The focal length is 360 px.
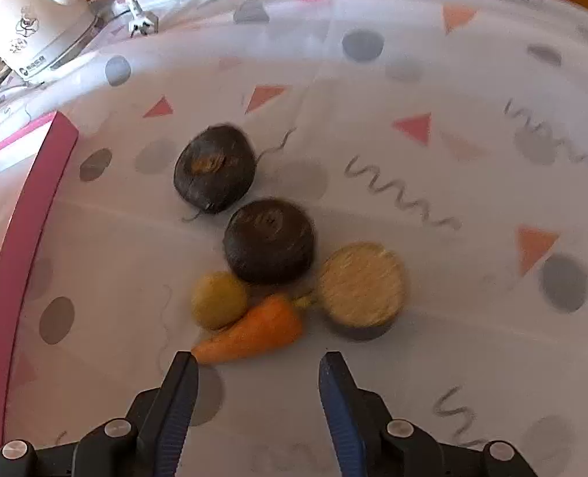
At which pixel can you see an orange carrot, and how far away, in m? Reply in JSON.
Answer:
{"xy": [249, 331], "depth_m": 0.142}

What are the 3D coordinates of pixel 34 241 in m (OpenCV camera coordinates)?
(-0.182, -0.001, 0.203)

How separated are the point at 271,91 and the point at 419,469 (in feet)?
0.768

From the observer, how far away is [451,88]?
0.676ft

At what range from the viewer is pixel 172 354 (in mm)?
156

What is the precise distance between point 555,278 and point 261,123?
192 mm

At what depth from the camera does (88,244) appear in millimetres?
198

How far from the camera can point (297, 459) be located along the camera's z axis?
12.6 centimetres

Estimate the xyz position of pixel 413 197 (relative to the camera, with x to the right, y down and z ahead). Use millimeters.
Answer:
(62, -22, 176)

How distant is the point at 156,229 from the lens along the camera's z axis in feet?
0.633

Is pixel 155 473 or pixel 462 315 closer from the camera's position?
pixel 155 473

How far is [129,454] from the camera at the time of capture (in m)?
0.063

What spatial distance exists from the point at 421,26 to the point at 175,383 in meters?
0.266

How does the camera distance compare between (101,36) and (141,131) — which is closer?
(141,131)

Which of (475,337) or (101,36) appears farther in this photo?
(101,36)

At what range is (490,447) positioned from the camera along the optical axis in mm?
66

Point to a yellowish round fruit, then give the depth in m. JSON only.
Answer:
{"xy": [219, 301], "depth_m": 0.146}

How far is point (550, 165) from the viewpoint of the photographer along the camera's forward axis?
0.551 ft

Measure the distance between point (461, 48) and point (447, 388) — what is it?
220 millimetres
